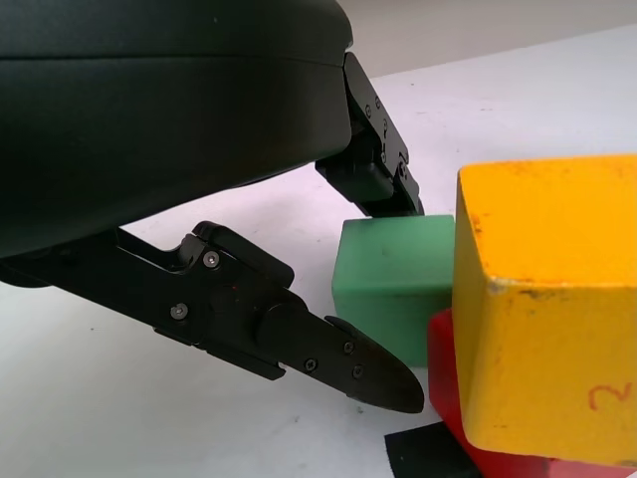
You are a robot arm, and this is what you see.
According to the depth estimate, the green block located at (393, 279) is 0.148 m from the camera.
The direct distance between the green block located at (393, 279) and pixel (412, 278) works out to 0.007 m.
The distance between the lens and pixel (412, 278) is 0.146 m.
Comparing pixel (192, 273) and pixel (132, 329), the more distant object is pixel (132, 329).
